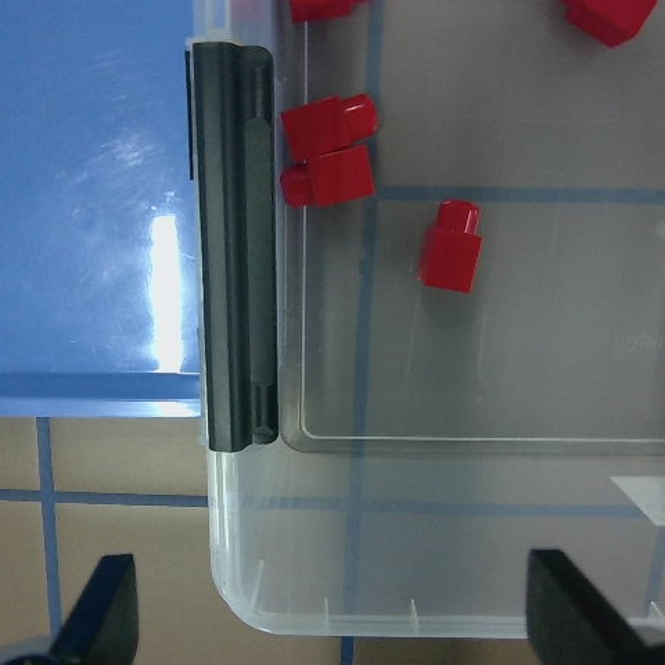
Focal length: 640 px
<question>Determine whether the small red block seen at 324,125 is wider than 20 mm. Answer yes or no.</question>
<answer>Yes.</answer>
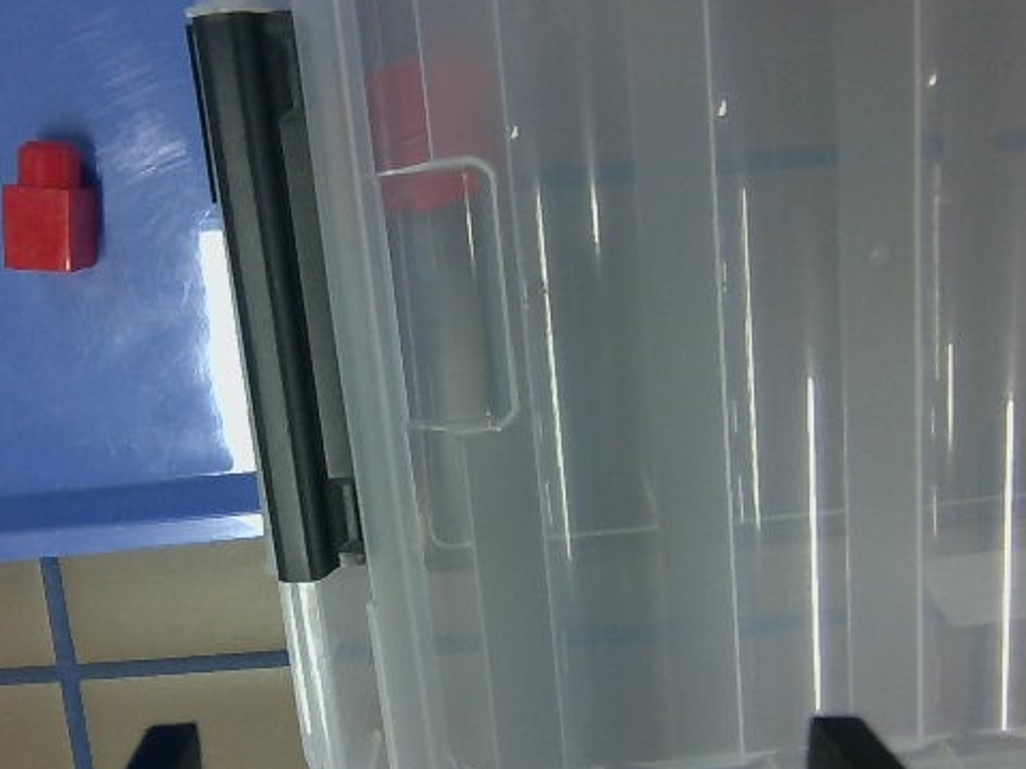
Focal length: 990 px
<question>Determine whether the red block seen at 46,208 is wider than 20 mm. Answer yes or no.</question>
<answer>Yes.</answer>
